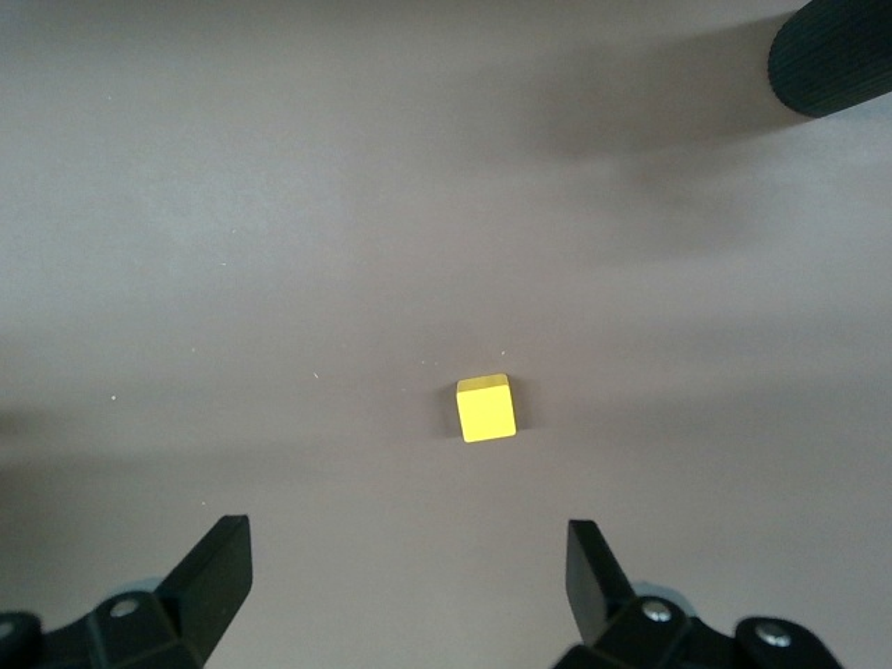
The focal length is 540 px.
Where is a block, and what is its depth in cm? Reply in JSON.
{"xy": [484, 410], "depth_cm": 49.4}
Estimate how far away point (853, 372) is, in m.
0.520
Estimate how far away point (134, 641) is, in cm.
9.7
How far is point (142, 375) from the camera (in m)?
0.559
